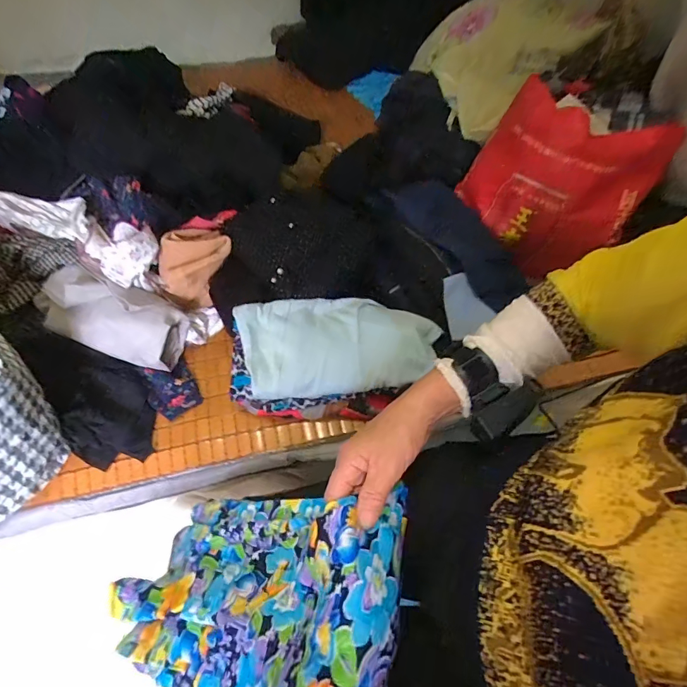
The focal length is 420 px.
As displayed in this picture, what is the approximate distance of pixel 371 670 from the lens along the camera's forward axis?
12.63 inches

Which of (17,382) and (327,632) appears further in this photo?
(17,382)

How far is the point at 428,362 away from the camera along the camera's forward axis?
601 mm

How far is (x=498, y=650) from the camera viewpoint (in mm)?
316

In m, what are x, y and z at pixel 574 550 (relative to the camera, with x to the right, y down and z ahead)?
(0.142, 0.128, 0.261)

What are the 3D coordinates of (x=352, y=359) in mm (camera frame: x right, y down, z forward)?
(12, 24, 596)

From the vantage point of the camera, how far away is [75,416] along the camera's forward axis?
603mm

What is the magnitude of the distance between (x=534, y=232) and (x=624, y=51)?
0.572m

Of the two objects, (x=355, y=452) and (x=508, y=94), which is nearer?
(x=355, y=452)

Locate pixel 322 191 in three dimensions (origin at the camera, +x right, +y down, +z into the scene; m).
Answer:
(-0.048, -0.336, 0.926)

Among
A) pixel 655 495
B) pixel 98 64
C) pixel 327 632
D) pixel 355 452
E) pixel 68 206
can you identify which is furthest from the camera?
pixel 98 64

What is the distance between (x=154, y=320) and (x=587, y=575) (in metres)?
0.575

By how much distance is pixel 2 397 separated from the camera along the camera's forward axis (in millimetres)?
471

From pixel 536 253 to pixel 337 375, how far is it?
18.19 inches

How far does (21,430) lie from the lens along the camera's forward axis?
0.507 meters

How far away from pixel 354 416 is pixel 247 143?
2.604 feet

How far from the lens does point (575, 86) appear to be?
2.582ft

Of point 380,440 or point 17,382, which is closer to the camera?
point 380,440

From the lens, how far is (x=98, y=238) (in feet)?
2.083

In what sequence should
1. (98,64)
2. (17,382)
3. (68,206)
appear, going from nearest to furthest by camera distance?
(17,382), (68,206), (98,64)

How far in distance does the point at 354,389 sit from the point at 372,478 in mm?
209

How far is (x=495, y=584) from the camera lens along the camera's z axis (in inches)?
13.15

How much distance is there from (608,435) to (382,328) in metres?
0.379
